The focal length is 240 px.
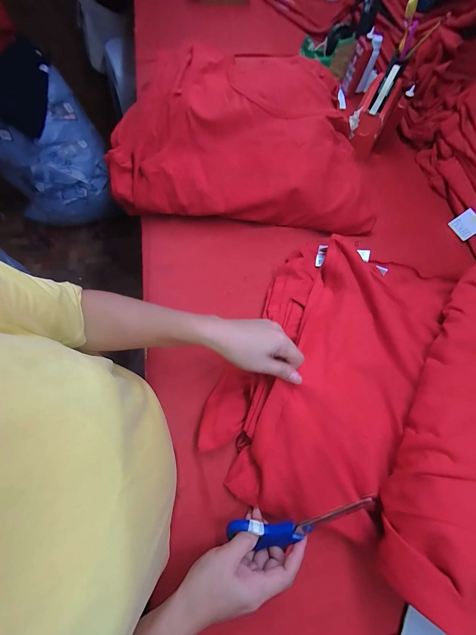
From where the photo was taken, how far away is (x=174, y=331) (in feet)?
0.961

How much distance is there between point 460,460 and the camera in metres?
0.253

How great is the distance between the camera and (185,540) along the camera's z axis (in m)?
0.301

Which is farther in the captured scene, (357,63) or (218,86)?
(357,63)

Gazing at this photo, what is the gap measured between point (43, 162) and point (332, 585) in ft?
5.558

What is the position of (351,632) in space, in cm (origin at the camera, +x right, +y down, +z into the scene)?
(14.0, 38.9, 27.9)

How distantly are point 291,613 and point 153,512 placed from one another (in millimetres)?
246

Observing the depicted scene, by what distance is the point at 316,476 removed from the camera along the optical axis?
30.4cm

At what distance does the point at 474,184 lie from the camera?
1.703 ft

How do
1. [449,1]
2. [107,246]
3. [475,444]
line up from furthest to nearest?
[107,246], [449,1], [475,444]

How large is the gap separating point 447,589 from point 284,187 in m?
0.558

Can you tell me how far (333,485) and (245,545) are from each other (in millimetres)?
131

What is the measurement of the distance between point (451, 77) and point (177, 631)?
1004mm

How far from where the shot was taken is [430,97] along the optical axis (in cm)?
57.8

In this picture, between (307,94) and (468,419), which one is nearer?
(468,419)

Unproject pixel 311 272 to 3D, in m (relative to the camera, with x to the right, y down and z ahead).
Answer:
(0.135, -0.081, 0.448)

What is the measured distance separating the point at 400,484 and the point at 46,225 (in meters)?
1.873

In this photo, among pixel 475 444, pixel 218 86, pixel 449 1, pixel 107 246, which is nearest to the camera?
pixel 475 444

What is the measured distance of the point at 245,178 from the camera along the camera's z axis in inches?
18.86

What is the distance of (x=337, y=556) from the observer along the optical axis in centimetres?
30.7

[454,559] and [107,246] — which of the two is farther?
[107,246]

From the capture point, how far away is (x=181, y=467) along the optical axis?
0.337 meters

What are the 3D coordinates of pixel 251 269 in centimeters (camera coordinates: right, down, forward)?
(2.6, -9.1, 47.9)
